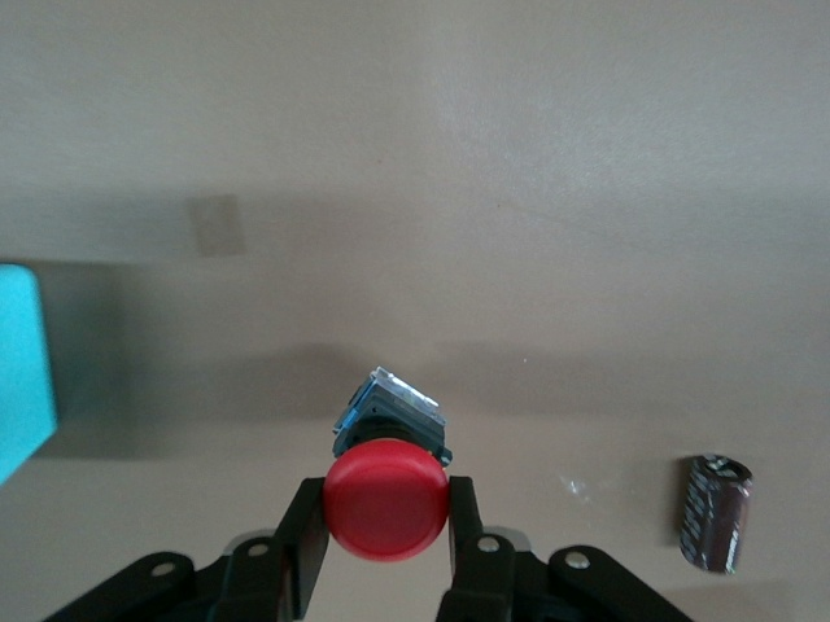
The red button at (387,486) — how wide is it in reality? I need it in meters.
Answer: About 0.037 meters across.
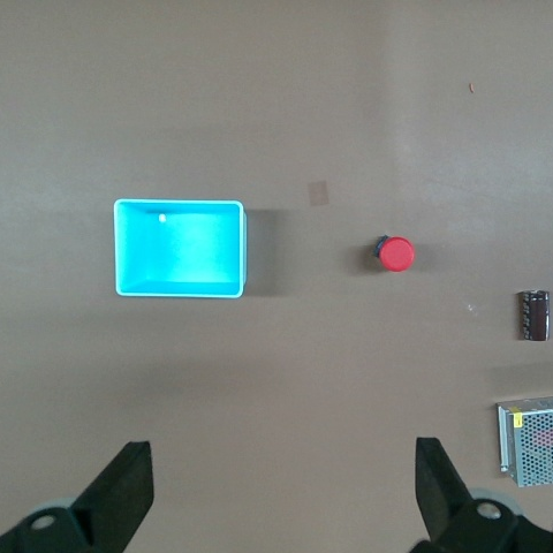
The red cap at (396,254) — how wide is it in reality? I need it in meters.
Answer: About 0.038 meters across.
